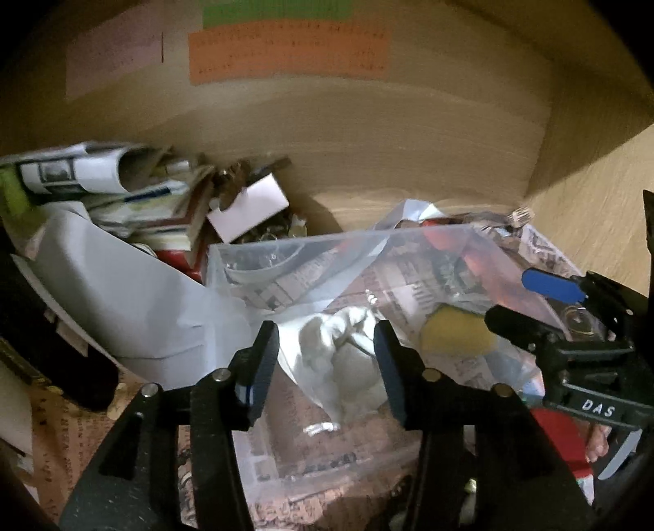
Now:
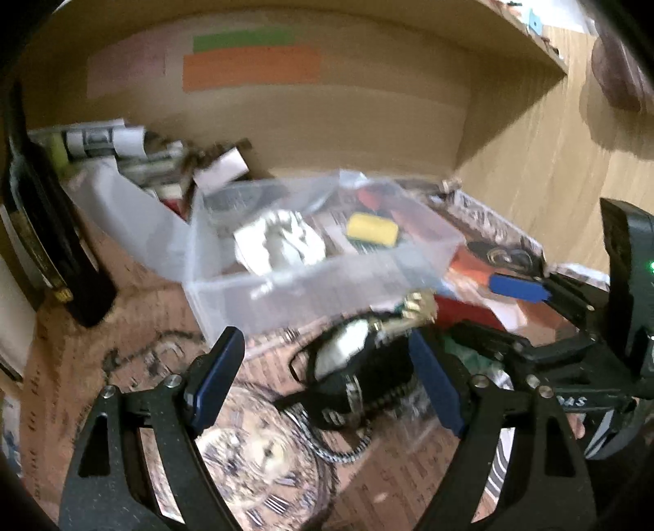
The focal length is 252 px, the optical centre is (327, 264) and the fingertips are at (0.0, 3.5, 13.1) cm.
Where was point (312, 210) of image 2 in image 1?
[371, 257]
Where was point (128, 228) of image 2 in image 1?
[116, 301]
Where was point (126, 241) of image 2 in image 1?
[117, 318]
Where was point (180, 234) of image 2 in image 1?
[192, 300]
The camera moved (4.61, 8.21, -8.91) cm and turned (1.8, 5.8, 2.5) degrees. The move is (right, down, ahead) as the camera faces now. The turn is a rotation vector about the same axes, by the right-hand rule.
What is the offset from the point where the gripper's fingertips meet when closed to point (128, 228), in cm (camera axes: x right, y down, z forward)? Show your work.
In image 1: (116, 301)
Lens distortion: too large to triangulate
Depth ≈ 21.4 cm
Right of the camera ≈ -22.3 cm
Down from the camera ≈ -4.0 cm
Offset = (right, down, depth) − fingertips = (-22.3, -4.0, 21.4) − (0.0, 3.5, 13.1) = (-22.3, -7.5, 8.3) cm
Between the fingers? no
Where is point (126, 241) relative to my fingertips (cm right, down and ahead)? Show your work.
In image 1: (117, 318)
Lens distortion: too large to triangulate
Depth ≈ 21.3 cm
Right of the camera ≈ -22.3 cm
Down from the camera ≈ -2.5 cm
Offset = (right, down, depth) − fingertips = (-22.3, -2.5, 21.3) − (0.0, 3.5, 13.1) = (-22.3, -6.0, 8.2) cm
Between the fingers? no
